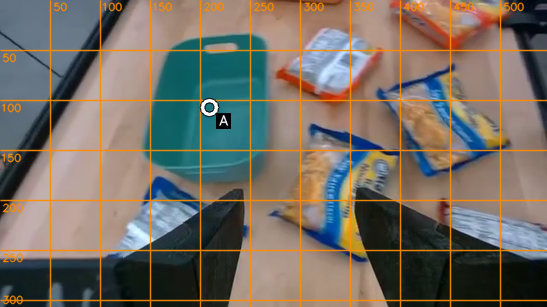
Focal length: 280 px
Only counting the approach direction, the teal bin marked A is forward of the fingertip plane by 0.340 m.
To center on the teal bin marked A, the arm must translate left.
